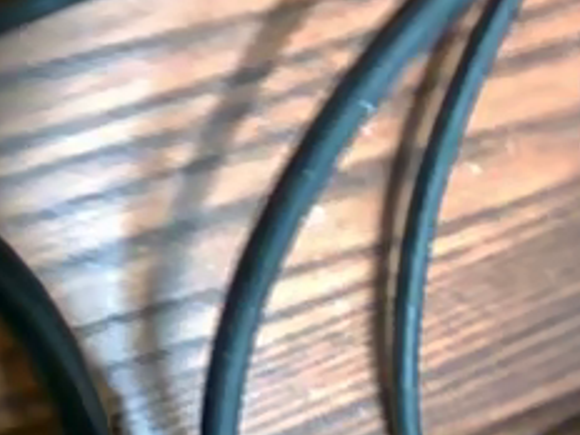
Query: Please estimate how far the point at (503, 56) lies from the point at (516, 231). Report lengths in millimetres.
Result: about 25 mm
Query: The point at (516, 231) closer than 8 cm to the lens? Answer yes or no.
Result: no
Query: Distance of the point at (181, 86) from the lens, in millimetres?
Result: about 82 mm
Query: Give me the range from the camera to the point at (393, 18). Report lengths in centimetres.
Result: about 9.2 cm
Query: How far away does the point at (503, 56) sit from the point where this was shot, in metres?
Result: about 0.103 m
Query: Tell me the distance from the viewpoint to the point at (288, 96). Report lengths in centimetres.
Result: about 8.9 cm
